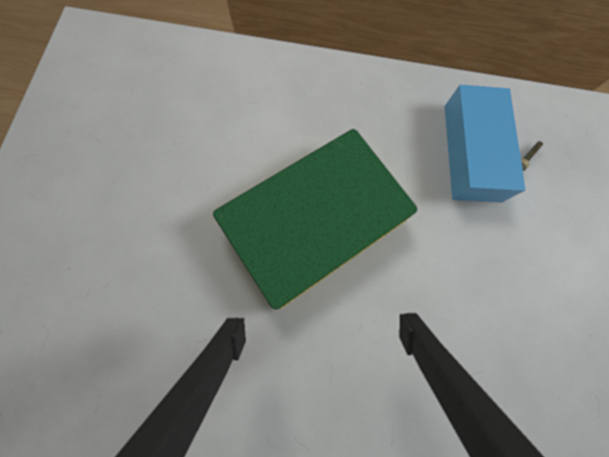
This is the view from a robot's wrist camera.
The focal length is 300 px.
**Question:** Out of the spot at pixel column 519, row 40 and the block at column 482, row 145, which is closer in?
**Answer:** The block at column 482, row 145

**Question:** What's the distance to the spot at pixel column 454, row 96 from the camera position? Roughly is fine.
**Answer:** 9 in

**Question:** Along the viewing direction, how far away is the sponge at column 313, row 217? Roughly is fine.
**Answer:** 7 in

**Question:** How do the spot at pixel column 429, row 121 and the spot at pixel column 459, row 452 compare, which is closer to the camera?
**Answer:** The spot at pixel column 459, row 452

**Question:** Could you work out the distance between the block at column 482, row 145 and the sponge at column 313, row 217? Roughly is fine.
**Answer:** 5 in

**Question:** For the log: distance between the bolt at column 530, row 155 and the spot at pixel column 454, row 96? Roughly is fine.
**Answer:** 3 in

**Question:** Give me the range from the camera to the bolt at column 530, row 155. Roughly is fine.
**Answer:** 9 in

